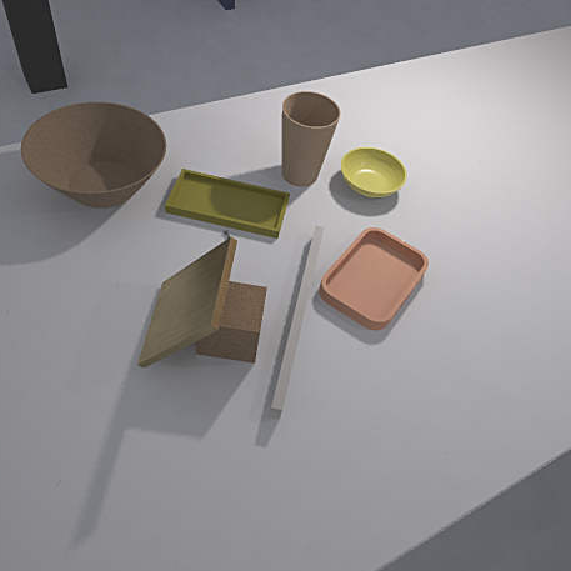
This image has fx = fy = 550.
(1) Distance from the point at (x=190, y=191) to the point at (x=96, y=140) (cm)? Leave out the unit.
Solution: 14.3
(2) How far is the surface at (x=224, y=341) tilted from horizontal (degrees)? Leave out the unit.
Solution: 90
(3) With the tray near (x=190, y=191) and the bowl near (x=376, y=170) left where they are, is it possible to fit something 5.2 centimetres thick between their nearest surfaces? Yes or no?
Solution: Yes
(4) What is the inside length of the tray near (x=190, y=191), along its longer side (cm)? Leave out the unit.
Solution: 13.8
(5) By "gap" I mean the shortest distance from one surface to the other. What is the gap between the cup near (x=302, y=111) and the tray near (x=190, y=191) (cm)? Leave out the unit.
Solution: 3.0
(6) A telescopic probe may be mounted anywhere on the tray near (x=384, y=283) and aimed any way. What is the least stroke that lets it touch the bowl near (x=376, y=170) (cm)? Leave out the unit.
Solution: 5.4
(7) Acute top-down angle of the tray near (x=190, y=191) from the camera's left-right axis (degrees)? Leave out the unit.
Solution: 11
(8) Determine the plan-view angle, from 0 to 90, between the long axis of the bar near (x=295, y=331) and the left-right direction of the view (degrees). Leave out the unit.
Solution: 78
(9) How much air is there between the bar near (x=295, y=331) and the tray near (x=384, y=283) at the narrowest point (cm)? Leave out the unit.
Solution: 1.1
